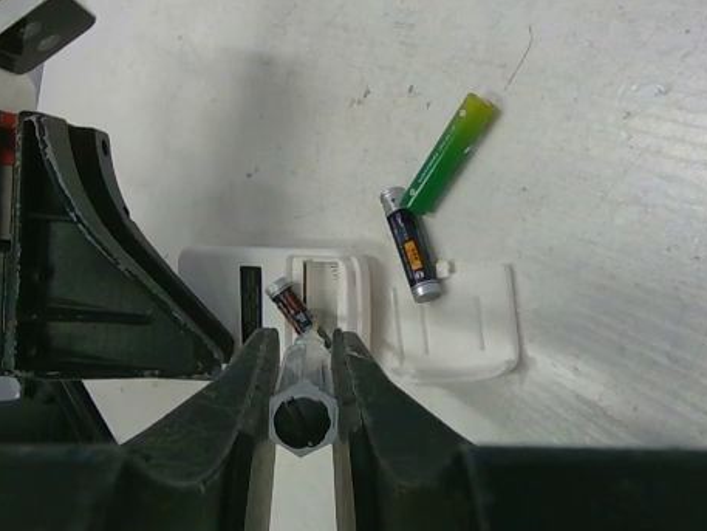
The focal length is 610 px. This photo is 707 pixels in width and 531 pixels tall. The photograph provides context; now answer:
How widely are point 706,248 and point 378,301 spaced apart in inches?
4.40

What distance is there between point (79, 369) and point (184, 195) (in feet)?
0.47

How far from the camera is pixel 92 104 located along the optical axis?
47.6 cm

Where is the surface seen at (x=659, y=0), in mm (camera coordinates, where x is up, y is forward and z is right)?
(69, 163, 80)

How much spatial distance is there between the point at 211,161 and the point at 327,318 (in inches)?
5.40

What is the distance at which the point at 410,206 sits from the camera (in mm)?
212

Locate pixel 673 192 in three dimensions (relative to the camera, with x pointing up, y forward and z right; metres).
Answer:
(0.018, 0.158, 0.081)

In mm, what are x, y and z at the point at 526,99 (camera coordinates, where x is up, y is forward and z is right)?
(51, 190, 53)

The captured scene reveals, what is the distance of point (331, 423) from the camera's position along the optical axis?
4.14 inches

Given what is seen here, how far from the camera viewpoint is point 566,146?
180mm

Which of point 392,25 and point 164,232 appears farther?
point 164,232

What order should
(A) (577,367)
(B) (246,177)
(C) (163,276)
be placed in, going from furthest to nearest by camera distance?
(B) (246,177) > (C) (163,276) > (A) (577,367)

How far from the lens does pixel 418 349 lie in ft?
0.70

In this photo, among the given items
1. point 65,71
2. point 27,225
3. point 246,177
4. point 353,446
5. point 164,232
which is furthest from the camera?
point 65,71

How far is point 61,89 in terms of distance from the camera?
0.54 m

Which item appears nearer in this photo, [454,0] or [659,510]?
[659,510]

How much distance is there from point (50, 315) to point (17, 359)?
0.02m

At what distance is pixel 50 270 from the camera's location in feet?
0.75

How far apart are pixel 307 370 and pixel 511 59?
0.424ft

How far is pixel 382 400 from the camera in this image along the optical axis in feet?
0.32

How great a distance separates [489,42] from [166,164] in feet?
0.77

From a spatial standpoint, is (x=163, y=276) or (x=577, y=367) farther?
(x=163, y=276)

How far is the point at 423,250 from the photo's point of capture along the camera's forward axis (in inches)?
8.22
